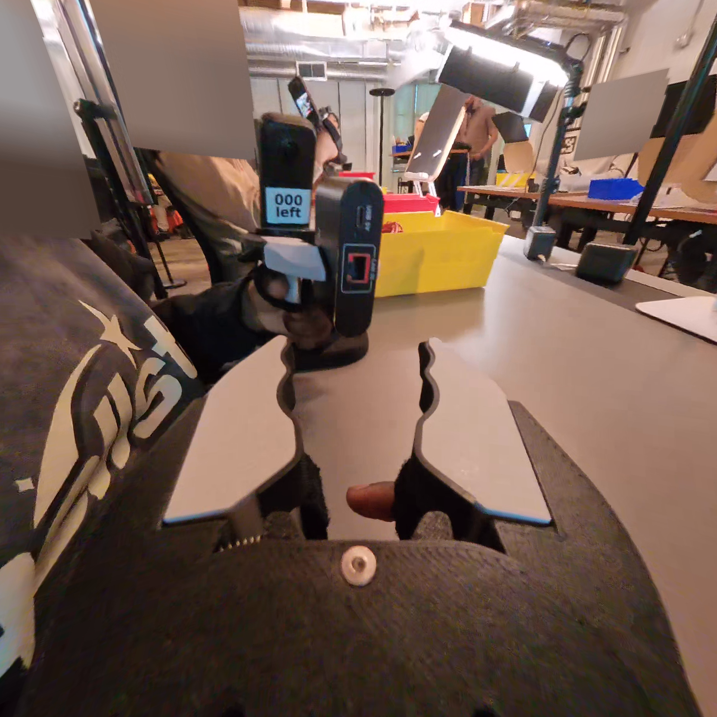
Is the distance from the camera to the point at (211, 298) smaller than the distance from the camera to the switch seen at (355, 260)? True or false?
false

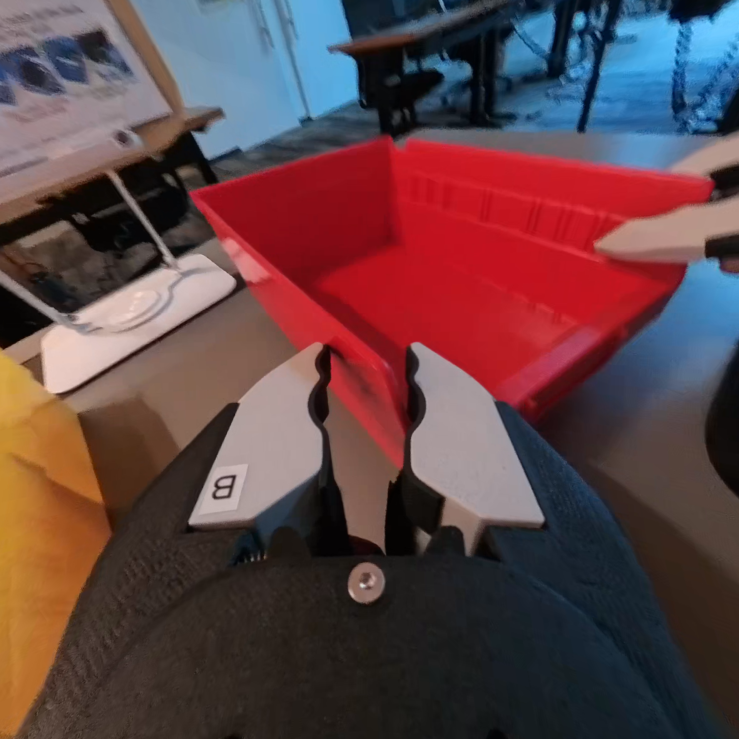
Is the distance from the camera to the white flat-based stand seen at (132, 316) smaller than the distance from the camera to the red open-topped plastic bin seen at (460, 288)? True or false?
false

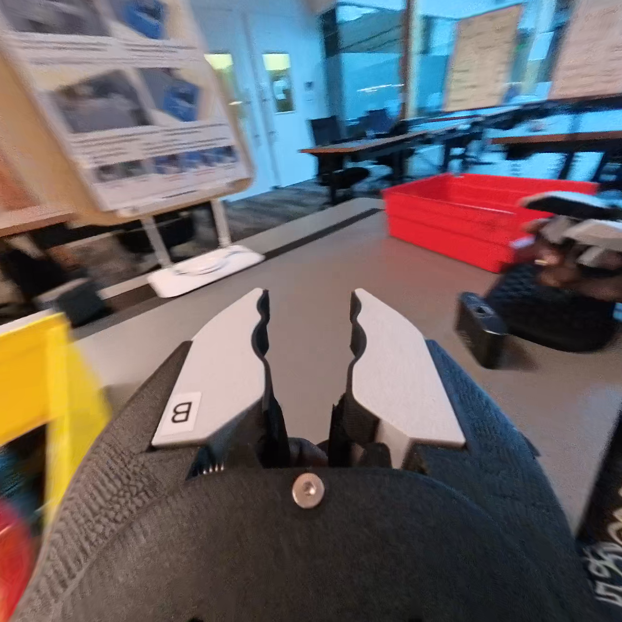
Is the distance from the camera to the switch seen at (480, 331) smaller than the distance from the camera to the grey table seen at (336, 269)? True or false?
true

